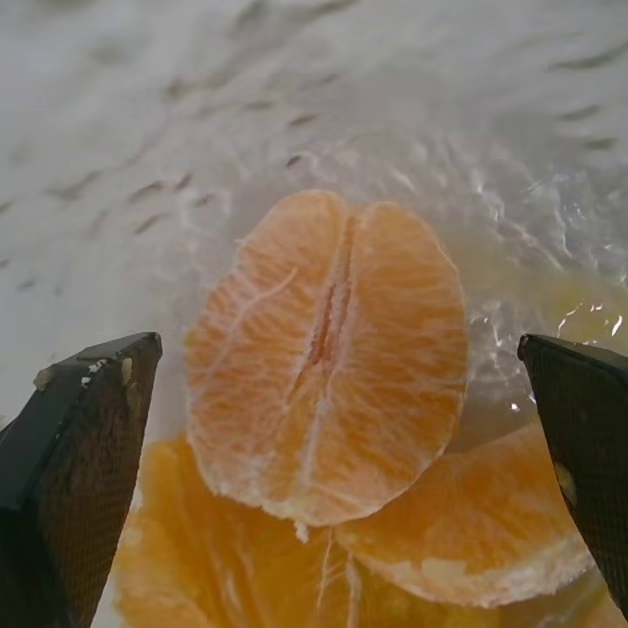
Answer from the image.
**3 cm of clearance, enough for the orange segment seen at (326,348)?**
No.

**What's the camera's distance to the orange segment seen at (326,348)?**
About 9.8 cm.

